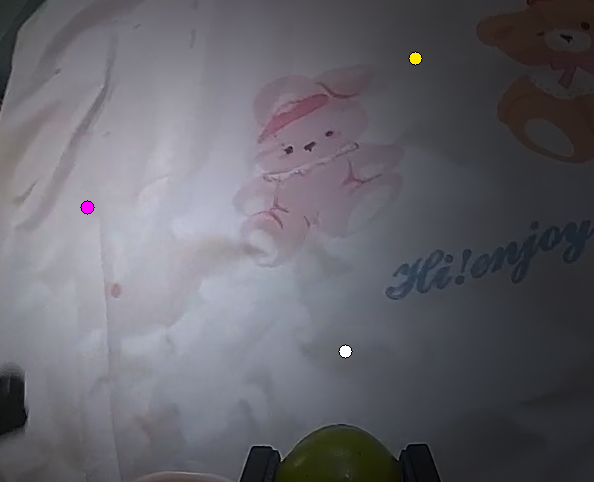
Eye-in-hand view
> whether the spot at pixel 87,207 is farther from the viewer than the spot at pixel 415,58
yes
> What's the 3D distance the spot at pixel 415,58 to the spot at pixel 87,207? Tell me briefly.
Around 27.6 cm.
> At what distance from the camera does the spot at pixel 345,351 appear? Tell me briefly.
Maybe 23.8 cm.
